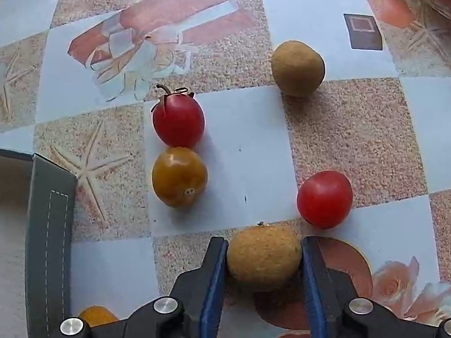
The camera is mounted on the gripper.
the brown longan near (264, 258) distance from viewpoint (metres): 0.11
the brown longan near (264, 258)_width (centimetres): 3
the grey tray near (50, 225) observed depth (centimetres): 10
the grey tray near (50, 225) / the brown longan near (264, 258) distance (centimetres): 9
